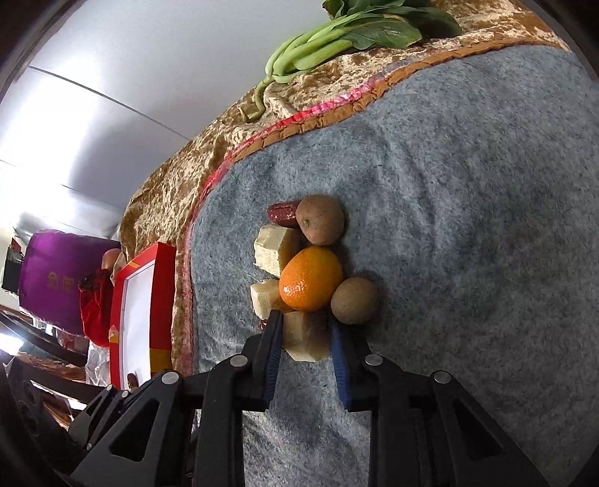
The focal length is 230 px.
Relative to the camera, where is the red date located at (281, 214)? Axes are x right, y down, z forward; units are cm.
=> -1.4, -2.4, 12.9
